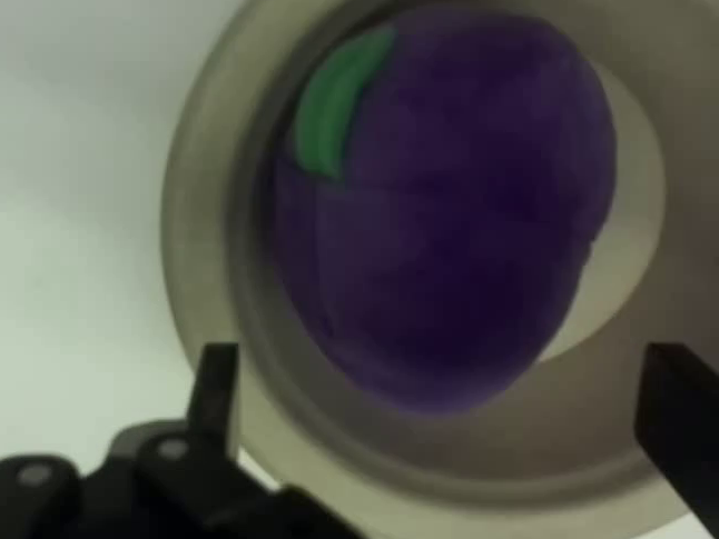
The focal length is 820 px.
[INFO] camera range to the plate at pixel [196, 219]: 178 millimeters
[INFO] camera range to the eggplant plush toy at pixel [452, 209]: 133 millimeters
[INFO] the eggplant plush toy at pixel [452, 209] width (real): 69 millimeters
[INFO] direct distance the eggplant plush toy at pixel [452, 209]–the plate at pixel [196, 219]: 65 millimeters
